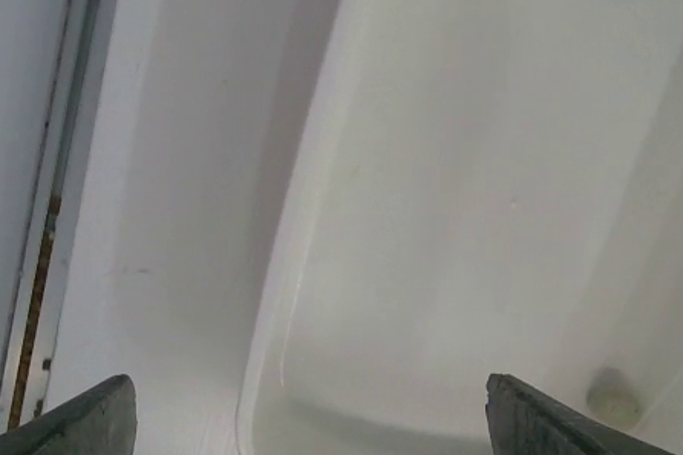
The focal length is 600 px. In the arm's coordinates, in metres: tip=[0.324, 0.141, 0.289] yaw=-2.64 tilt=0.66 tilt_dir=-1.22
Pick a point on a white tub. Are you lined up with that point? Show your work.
White tub: pixel (547, 186)
Where the gripper would land if it went straight down: (277, 274)
Gap right in the picture ≈ 0.197 m
Gap up in the picture ≈ 0.044 m
Picture right, in the arm's axes = (cos(yaw), sin(yaw)) = (cos(-2.64), sin(-2.64)) = (-0.877, -0.481)
Picture up, in the arm's axes = (-sin(yaw), cos(yaw)) = (0.481, -0.877)
Move = gap right × picture right + gap up × picture up = 0.197 × (-0.877, -0.481) + 0.044 × (0.481, -0.877) = (-0.152, -0.133) m
Goal = tip + move = (0.324, 0.141) + (-0.152, -0.133) = (0.172, 0.008) m
Distance to move = √((-0.152)² + (-0.133)²) = 0.202 m
Lined up (within 0.02 m)? 0.202 ≥ 0.02, so no
